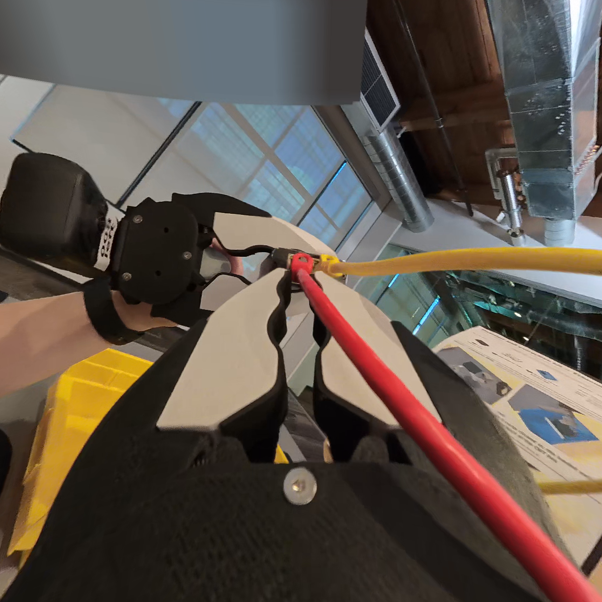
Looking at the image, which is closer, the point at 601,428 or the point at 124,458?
the point at 124,458

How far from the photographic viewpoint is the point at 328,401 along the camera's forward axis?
0.07 meters

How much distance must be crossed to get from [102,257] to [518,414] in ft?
1.78

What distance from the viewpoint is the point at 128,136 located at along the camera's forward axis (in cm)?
226.4

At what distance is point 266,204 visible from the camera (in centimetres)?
313.4

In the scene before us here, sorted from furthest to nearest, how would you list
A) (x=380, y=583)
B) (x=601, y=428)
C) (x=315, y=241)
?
(x=601, y=428)
(x=315, y=241)
(x=380, y=583)

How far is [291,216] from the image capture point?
336.0cm

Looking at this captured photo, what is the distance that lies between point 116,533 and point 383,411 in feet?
0.18

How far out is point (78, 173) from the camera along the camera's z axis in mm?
117

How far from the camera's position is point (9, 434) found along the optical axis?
325 mm

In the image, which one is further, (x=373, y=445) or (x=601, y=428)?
(x=601, y=428)

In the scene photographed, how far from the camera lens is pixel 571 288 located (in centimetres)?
231.7

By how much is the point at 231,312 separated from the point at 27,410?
1.425 ft

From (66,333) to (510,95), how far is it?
2330 mm

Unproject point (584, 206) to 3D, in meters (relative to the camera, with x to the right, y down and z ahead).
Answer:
(2.161, -0.728, 2.097)

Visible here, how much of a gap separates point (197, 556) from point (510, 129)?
354.3cm

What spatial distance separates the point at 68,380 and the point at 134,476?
42.3cm

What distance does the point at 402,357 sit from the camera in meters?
0.08

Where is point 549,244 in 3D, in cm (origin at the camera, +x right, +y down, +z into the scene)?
(224.9, -51.8, 250.6)

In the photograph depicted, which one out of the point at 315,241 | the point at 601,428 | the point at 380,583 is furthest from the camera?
the point at 601,428

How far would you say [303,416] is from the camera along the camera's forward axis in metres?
3.32

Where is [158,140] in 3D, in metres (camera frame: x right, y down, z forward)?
(-1.220, -1.389, 2.381)
